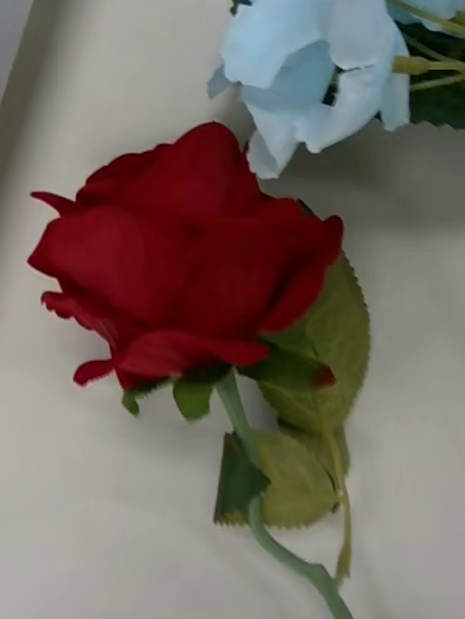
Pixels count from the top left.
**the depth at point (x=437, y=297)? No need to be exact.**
The depth is 21 cm.

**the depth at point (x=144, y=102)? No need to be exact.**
The depth is 20 cm.

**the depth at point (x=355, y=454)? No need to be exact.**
The depth is 21 cm.

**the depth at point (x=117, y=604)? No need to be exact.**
The depth is 21 cm.

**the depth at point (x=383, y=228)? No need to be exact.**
The depth is 21 cm.

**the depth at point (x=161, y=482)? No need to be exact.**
The depth is 21 cm.

